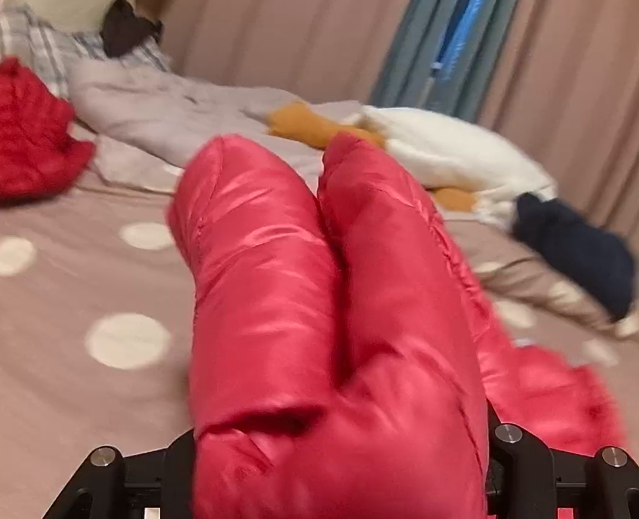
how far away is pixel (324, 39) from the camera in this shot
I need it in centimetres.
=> 122.1 centimetres
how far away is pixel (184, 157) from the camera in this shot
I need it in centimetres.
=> 63.7 centimetres
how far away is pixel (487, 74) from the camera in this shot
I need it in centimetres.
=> 109.8 centimetres
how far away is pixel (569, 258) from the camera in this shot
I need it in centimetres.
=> 55.9 centimetres
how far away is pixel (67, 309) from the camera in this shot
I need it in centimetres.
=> 27.7 centimetres
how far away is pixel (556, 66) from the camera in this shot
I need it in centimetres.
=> 101.4 centimetres
